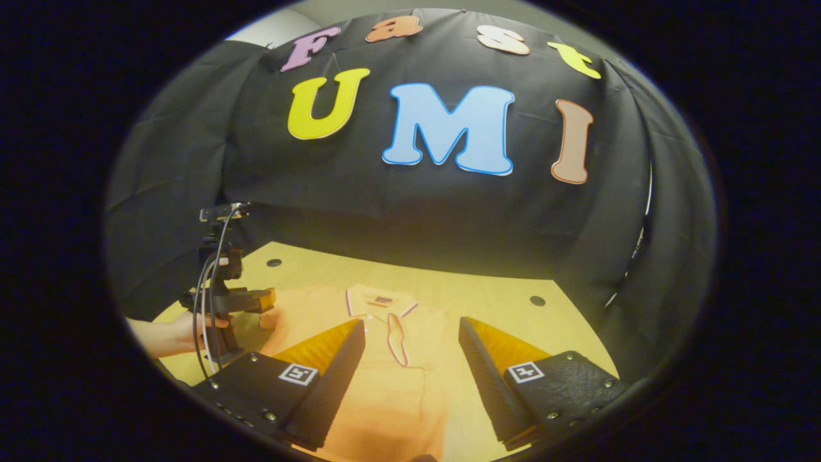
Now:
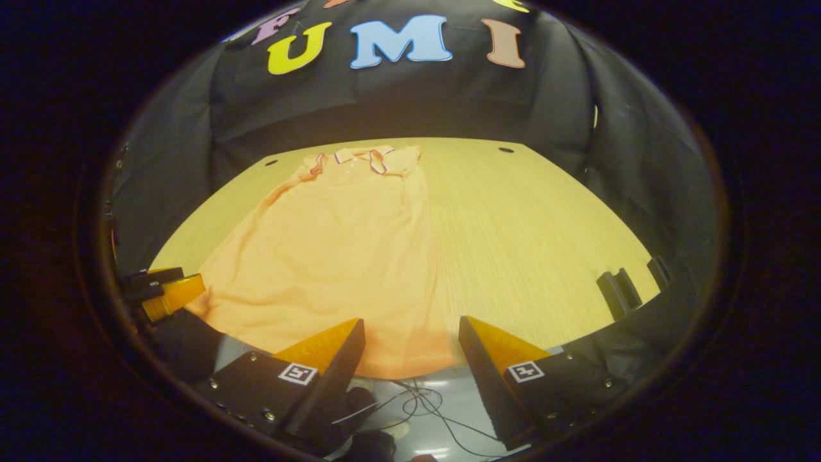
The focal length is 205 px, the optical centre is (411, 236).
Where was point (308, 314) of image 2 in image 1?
out of view
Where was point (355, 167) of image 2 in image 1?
[368, 334]
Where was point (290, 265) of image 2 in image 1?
out of view
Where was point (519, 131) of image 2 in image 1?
[556, 266]
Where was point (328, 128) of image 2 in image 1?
[344, 237]
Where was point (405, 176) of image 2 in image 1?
[426, 372]
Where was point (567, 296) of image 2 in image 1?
out of view
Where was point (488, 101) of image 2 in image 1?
[534, 235]
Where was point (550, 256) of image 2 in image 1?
out of view
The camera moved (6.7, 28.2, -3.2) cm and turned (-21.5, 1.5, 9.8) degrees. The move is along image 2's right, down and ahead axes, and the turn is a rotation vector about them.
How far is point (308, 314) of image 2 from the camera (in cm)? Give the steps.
Match in image 1: out of view, so can't triangulate
Depth by eye ≈ 17.8 cm
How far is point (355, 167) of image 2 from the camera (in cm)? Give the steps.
Match in image 1: (368, 334)
Lens distortion: too large to triangulate
Depth by eye ≈ 46.0 cm
